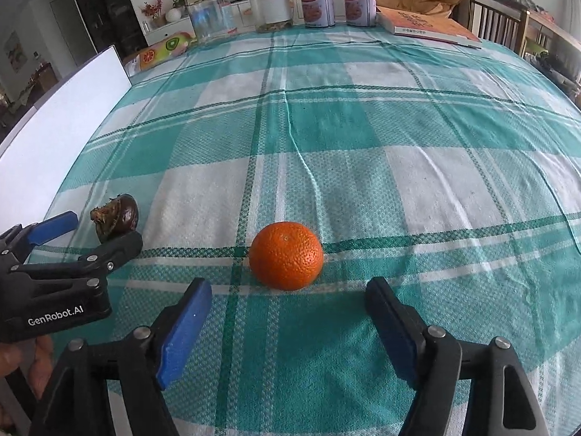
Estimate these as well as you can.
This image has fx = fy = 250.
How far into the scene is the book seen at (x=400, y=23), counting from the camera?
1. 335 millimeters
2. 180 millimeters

1

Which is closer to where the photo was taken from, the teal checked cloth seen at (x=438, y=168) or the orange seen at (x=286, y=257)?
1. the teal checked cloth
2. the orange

2

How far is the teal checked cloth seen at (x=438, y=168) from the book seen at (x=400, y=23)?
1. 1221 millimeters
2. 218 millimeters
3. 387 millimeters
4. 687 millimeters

3

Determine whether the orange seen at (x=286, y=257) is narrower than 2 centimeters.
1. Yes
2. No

2

